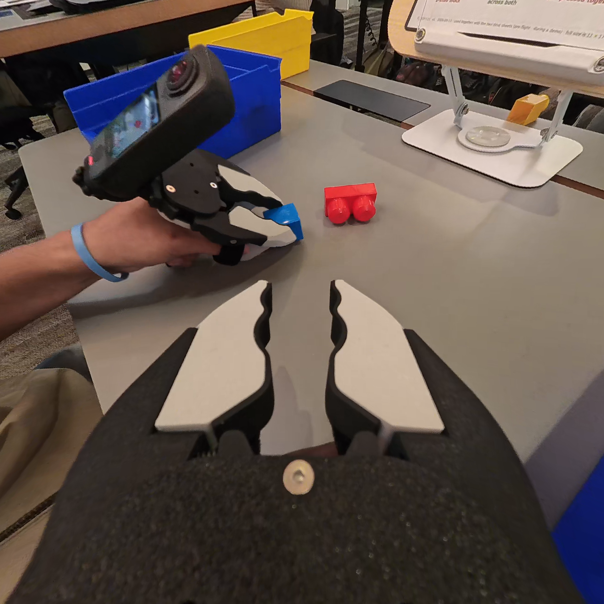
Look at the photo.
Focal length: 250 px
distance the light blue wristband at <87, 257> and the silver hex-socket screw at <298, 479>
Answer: 26.0 centimetres
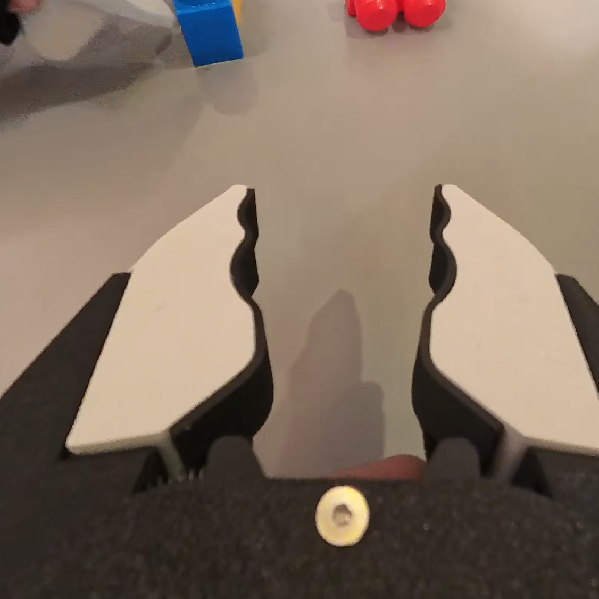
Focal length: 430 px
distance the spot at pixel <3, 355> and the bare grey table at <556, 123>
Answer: 30.6 centimetres
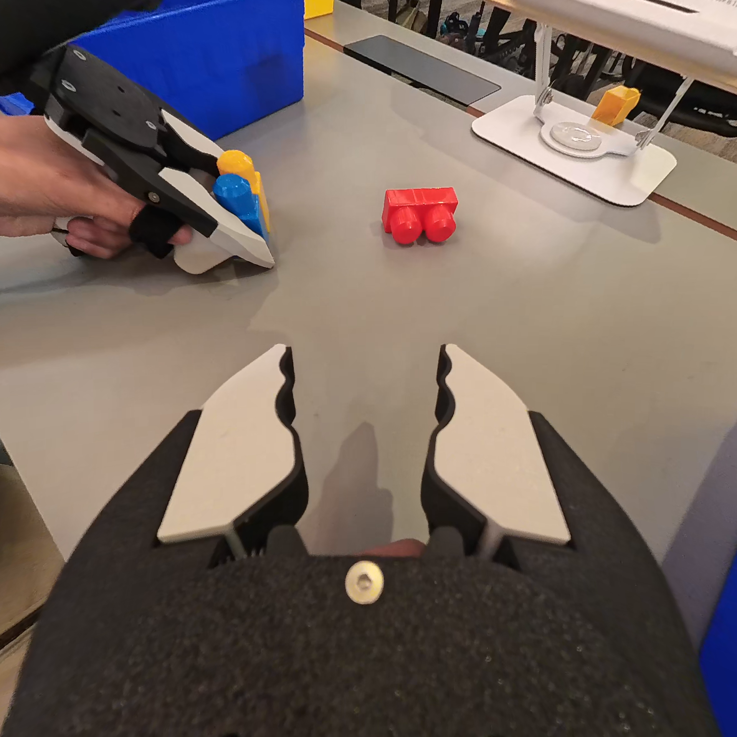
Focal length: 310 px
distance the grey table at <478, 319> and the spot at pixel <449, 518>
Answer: 21.0 centimetres
